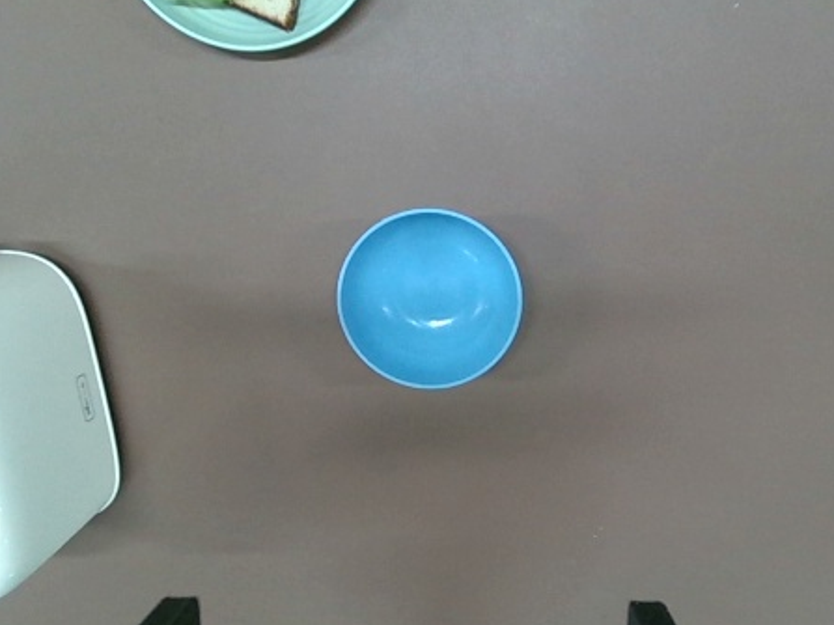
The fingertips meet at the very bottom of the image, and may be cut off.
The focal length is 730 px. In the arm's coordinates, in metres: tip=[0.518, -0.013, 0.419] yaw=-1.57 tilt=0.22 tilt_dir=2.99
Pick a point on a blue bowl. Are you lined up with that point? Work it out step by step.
Blue bowl: pixel (430, 290)
Where the gripper would land: (465, 267)
Error right in the image ≈ -0.028 m
Error up in the image ≈ -0.018 m
Image right, in the arm's axes = (cos(yaw), sin(yaw)) = (cos(-1.57), sin(-1.57)) = (0.001, -1.000)
Image up, in the arm's axes = (-sin(yaw), cos(yaw)) = (1.000, 0.001)
Move = error right * image right + error up * image up = -0.028 * (0.001, -1.000) + (-0.018) * (1.000, 0.001) = (-0.018, 0.028) m
Goal = tip + move = (0.518, -0.013) + (-0.018, 0.028) = (0.500, 0.015) m
Length of the move = sqrt((-0.018)^2 + 0.028^2) = 0.033 m
Lined up (within 0.02 m)? 0.033 >= 0.02, so no
